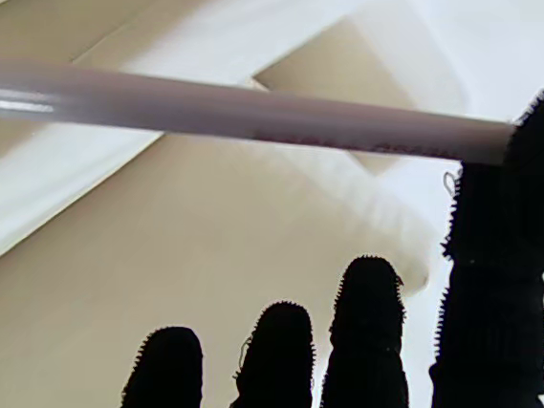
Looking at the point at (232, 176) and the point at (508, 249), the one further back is the point at (232, 176).
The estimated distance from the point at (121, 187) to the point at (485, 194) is 336 mm.
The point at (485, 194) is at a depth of 114 mm.
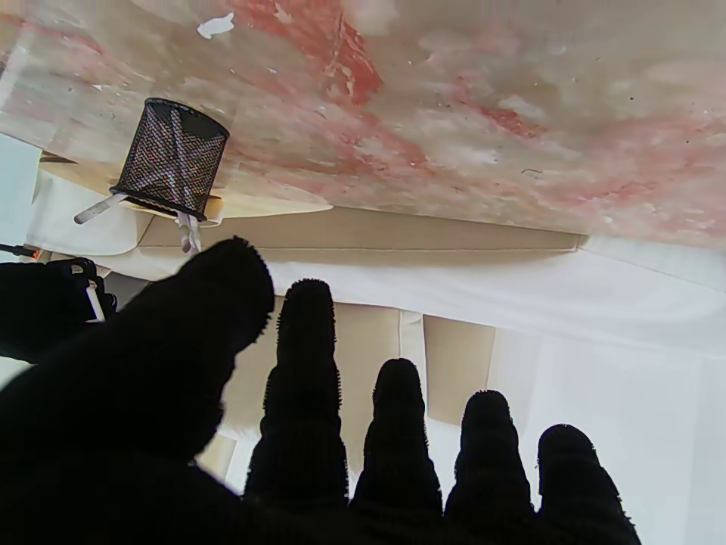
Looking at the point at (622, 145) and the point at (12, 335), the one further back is the point at (12, 335).
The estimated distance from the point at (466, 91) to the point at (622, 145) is 113 mm.
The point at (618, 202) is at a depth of 360 mm.
